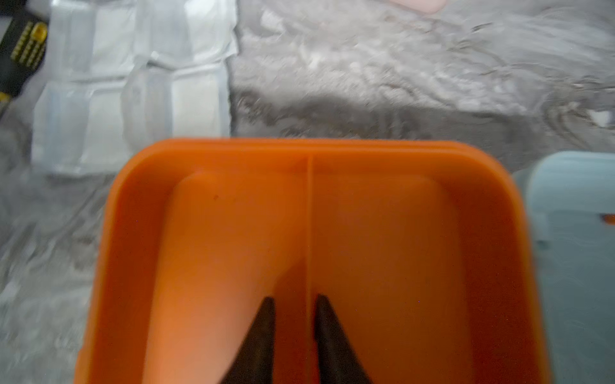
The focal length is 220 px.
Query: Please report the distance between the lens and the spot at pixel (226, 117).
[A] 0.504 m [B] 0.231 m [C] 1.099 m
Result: B
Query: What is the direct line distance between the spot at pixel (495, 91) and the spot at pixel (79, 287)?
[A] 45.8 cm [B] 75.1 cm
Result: A
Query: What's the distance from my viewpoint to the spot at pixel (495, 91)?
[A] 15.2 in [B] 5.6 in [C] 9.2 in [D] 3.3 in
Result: C
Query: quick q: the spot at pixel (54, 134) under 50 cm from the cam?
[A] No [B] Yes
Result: B
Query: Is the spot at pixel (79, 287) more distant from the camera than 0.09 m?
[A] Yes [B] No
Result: A
